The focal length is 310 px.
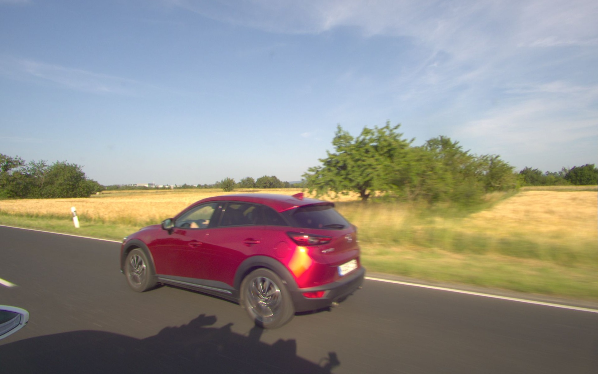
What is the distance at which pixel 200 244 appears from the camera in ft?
13.2

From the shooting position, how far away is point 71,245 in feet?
30.3

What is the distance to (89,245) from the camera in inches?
358

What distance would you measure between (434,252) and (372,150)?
10.5 m

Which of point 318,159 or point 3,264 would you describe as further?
point 318,159

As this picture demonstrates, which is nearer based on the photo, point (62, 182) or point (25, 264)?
point (25, 264)

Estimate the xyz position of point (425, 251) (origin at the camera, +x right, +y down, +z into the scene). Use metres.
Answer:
(3.44, 1.53, 8.34)

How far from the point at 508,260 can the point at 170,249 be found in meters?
7.56

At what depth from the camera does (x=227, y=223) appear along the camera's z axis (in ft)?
14.8

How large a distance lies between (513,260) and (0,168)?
7479cm

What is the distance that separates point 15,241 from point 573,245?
15.9 m

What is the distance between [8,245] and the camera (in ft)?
30.1

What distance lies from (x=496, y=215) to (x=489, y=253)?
6.97 m

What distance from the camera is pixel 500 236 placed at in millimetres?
9148

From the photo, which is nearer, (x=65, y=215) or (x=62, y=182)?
(x=65, y=215)

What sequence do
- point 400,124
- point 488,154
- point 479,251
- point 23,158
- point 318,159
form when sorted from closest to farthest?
point 479,251 → point 400,124 → point 318,159 → point 488,154 → point 23,158

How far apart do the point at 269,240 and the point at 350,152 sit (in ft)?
52.5

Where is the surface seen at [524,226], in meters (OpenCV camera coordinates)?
(8.24, 1.18, 11.19)

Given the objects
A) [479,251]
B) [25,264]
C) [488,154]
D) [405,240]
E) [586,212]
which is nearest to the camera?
[25,264]

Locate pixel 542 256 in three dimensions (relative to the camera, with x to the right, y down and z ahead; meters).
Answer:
(5.71, 1.44, 7.20)

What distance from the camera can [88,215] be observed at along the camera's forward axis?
61.8 feet

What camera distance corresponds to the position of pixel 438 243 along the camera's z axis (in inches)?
340

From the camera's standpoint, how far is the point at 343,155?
18.8 m
